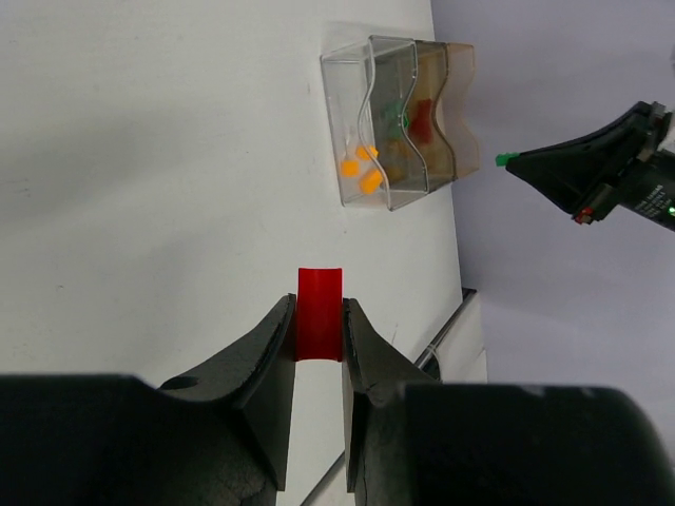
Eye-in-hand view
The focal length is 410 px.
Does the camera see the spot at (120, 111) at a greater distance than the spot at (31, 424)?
yes
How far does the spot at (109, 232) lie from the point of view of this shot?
26.4 cm or so.
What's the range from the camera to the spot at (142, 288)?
Roughly 28.4 cm.
